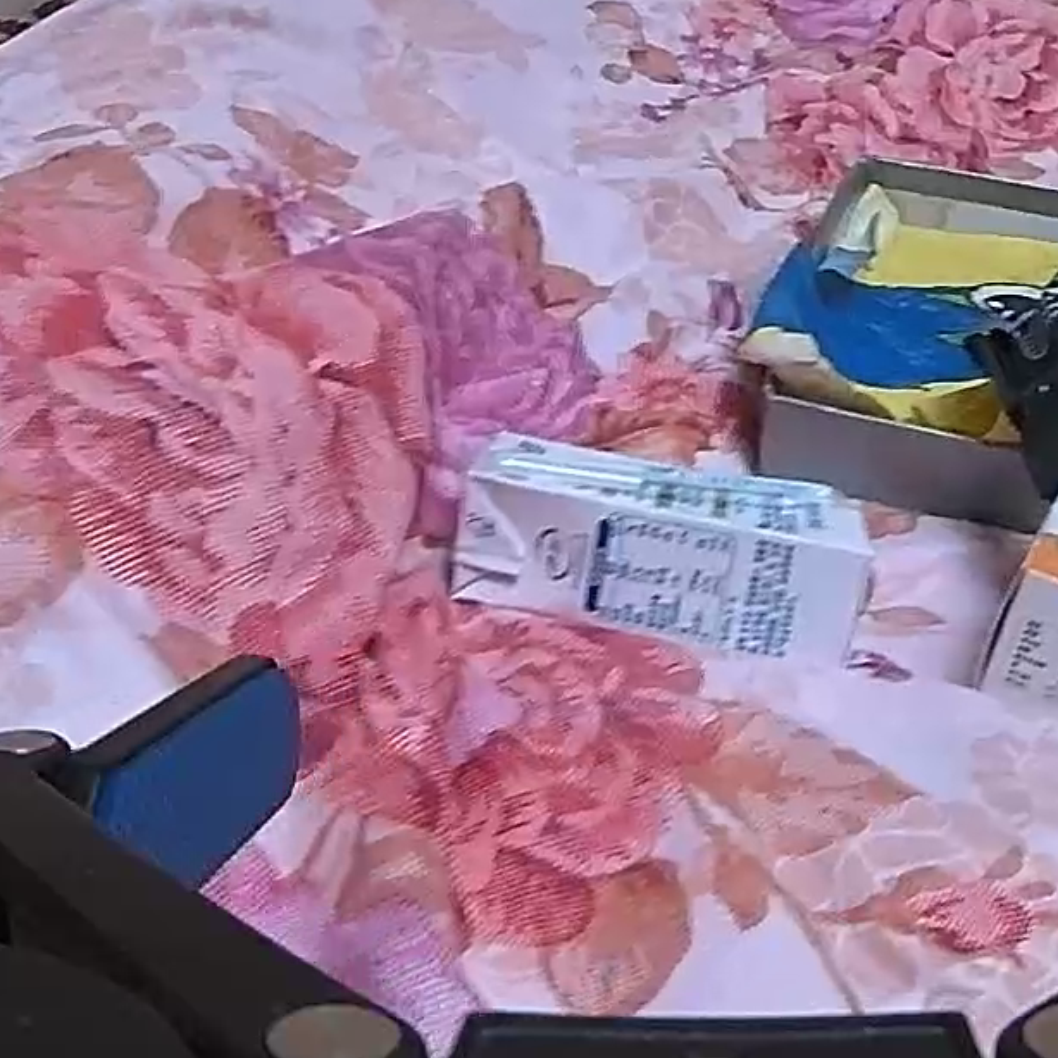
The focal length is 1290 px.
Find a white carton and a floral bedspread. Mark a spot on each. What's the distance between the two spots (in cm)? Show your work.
White carton: pixel (743, 566), depth ≈ 34.5 cm
Floral bedspread: pixel (119, 371), depth ≈ 29.3 cm
Offset in the image plane ≈ 16.2 cm
Depth offset = 34.5 - 29.3 = 5.2 cm
Distance = sqrt(offset in the image plane^2 + depth offset^2) = sqrt(16.2^2 + 5.2^2) = 17.0 cm
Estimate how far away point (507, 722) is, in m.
0.292
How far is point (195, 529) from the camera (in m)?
0.281
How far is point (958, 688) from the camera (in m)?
0.337
